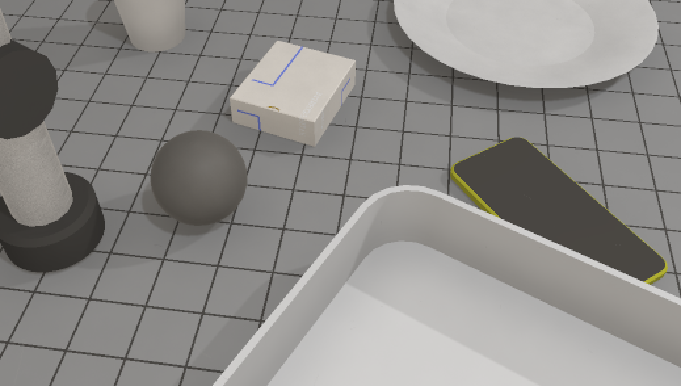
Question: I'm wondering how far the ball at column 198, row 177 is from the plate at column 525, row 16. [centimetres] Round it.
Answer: Around 39cm.

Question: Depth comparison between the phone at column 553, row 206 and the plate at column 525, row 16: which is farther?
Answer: The plate.

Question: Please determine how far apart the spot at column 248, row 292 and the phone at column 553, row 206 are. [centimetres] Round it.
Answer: Around 22cm.

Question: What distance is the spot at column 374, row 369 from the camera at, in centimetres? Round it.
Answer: Around 42cm.

